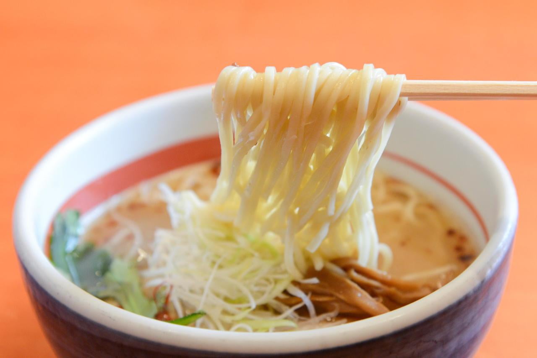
(1) How much jaw opening does the noodle bundle require? (in centimetres)
Solution: 7.5 cm
(2) What's the depth to the noodle bundle? (in centimetres)
Solution: 32.0 cm
(3) Could you tell me how far apart the green leafy vegetable at (97, 267) and the noodle bundle at (306, 157) really are? (in centimetres)
Solution: 11.4 cm
(4) Depth reading at the green leafy vegetable at (97, 267)? (in centimetres)
Solution: 37.5 cm
